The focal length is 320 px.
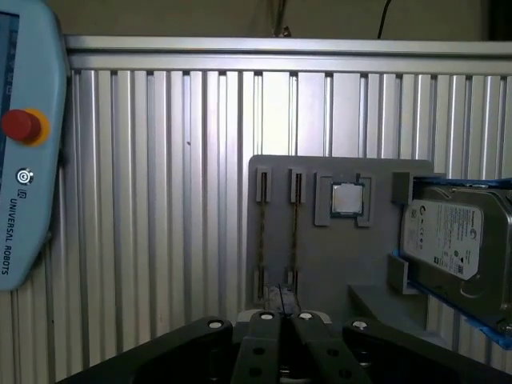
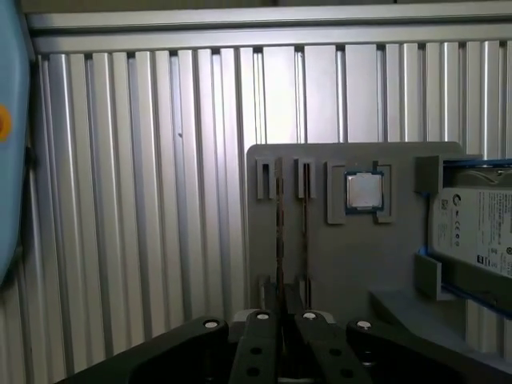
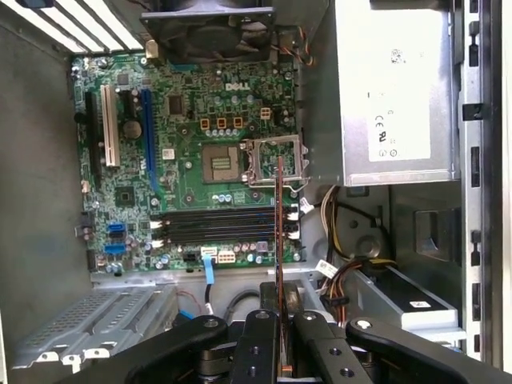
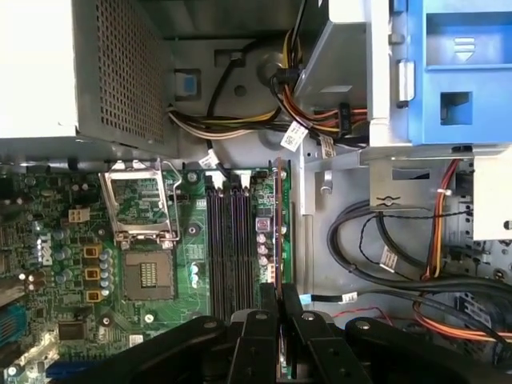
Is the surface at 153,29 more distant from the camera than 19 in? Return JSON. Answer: {"estimate": false}
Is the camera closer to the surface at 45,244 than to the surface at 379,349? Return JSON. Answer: {"estimate": false}
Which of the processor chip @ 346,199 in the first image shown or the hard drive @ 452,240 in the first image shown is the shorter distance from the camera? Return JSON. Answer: {"estimate": "hard drive"}
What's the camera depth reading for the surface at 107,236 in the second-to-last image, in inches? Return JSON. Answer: {"estimate_in": 14.0}
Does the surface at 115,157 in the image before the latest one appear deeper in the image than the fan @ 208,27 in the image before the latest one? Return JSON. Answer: {"estimate": true}
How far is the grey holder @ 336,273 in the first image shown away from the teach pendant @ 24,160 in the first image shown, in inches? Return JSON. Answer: {"estimate_in": 13.6}
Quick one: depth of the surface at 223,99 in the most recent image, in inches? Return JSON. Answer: {"estimate_in": 10.4}
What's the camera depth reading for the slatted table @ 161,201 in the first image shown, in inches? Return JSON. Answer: {"estimate_in": 14.0}
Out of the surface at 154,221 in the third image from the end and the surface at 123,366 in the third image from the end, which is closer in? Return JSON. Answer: {"estimate": "surface at 123,366 in the third image from the end"}
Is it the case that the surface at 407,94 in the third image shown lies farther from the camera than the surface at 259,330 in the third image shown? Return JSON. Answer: {"estimate": true}
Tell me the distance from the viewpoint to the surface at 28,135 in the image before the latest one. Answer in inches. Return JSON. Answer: {"estimate_in": 11.0}
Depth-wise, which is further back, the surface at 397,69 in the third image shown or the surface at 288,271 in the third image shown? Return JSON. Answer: {"estimate": "surface at 288,271 in the third image shown"}
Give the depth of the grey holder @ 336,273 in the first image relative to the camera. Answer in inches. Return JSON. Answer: {"estimate_in": 14.0}
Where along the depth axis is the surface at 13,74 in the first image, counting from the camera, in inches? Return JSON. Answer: {"estimate_in": 12.1}
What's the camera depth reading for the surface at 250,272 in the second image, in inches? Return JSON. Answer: {"estimate_in": 11.9}
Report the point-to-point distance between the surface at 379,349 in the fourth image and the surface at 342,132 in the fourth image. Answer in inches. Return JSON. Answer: {"estimate_in": 6.5}
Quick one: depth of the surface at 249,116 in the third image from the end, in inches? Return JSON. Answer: {"estimate_in": 11.7}
